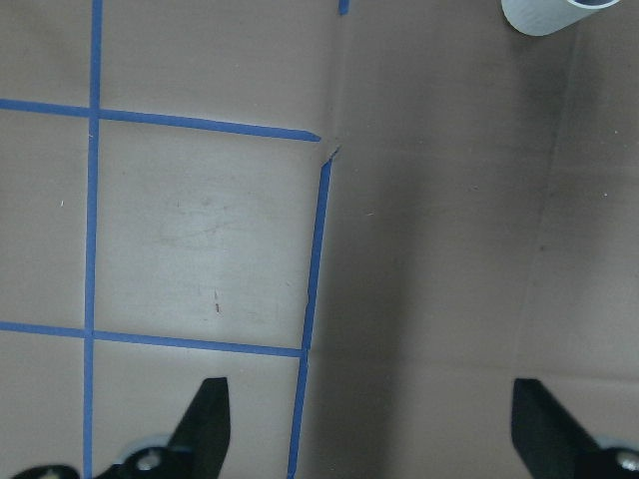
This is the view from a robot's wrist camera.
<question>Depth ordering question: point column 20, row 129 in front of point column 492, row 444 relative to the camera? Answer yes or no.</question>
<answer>yes</answer>
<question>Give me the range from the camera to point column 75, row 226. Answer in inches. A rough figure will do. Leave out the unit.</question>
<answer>19</answer>
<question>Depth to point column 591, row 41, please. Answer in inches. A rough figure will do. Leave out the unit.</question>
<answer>19</answer>
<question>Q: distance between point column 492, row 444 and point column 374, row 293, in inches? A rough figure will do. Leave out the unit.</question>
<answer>9</answer>
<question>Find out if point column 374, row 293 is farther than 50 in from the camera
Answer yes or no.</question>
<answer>no</answer>
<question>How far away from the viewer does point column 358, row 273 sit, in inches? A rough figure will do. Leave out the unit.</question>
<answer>20</answer>
